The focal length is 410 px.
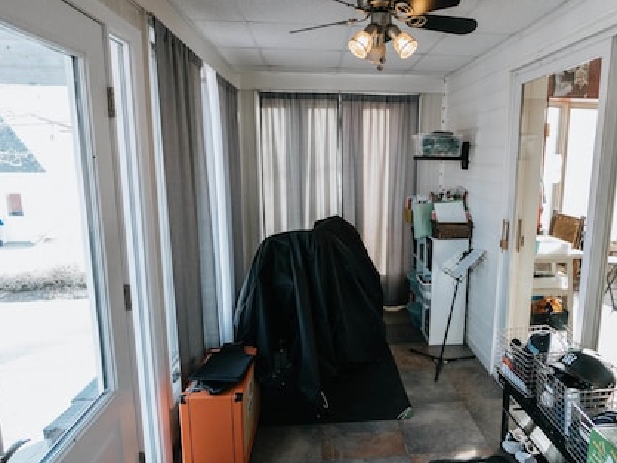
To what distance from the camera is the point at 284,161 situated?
14.7ft

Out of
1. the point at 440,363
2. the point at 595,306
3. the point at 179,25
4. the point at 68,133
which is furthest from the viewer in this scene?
the point at 440,363

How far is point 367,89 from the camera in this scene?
432 centimetres

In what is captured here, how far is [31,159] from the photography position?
1.45 meters

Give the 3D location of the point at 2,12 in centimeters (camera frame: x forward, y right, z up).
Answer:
(126, -80, 59)

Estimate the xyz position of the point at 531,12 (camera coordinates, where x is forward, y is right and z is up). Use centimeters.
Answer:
(226, 131, 128)

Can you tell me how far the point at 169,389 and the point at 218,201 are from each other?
1.59 meters

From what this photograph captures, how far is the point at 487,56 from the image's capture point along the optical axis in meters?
3.21

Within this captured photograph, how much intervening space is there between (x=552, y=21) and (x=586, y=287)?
5.08ft

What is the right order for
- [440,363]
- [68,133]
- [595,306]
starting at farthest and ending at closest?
[440,363], [595,306], [68,133]

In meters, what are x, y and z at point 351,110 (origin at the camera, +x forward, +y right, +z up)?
(4.33, 0.47, 1.27)

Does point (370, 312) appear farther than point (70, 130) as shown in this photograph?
Yes

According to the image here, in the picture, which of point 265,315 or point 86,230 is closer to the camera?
point 86,230

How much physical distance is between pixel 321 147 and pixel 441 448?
3.09 m

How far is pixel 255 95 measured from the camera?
4.47m

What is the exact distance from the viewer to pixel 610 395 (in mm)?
1567

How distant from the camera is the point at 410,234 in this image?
451 centimetres

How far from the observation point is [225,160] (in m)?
3.57

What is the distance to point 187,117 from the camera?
8.42ft

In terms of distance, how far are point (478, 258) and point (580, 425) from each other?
1.82 metres

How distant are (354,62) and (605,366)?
318 cm

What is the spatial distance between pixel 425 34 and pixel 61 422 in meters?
2.86

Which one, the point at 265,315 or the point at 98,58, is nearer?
the point at 98,58
